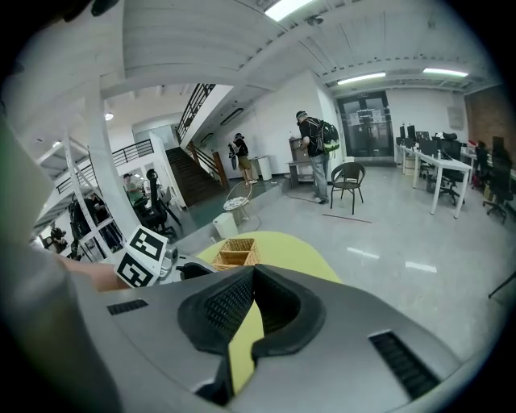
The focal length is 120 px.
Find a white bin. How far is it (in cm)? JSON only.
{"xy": [224, 224], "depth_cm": 165.3}
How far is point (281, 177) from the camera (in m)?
3.478
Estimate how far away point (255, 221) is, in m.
2.181
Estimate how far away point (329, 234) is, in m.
1.393
